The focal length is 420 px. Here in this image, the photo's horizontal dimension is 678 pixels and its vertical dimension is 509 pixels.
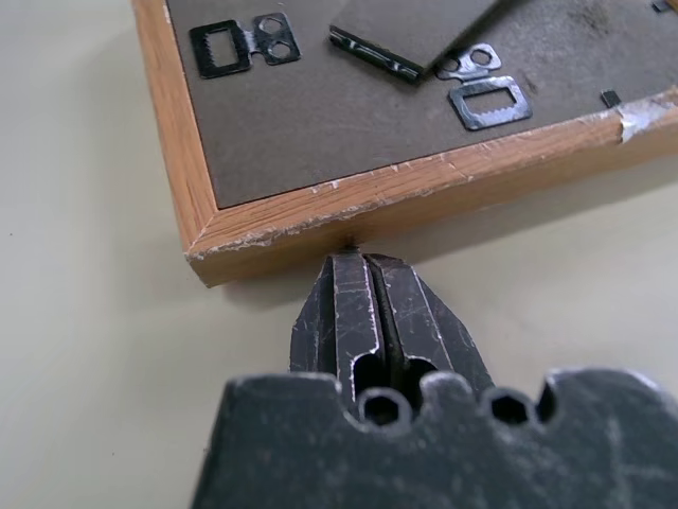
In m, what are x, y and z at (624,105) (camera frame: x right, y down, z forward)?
(0.076, -0.039, 0.108)

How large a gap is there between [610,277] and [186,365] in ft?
0.371

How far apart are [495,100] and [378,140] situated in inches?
1.32

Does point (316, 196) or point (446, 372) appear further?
point (316, 196)

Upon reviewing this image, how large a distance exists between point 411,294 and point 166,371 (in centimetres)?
6.2

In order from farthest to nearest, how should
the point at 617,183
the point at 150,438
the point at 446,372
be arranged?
the point at 617,183 > the point at 150,438 > the point at 446,372

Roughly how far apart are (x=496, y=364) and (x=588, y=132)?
0.062 m

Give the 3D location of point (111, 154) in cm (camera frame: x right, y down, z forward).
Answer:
(-6.7, -3.0, 12.6)

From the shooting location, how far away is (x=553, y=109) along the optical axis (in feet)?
0.347

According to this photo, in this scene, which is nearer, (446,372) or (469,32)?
(446,372)

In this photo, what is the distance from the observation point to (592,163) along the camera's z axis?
11.2 cm

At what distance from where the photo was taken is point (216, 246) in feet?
0.288

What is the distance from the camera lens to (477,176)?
9.7cm

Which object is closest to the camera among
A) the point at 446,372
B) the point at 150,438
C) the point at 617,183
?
the point at 446,372

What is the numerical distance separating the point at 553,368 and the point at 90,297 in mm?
118

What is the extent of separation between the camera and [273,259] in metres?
0.099

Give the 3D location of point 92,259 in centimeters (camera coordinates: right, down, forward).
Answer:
(-6.4, 0.1, 11.1)

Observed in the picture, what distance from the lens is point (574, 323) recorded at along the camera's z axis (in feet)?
0.349

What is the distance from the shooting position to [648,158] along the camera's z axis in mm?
129

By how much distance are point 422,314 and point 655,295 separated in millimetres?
78

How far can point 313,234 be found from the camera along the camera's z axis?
95 millimetres

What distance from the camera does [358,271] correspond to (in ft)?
0.289

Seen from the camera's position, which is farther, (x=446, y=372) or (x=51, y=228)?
(x=51, y=228)
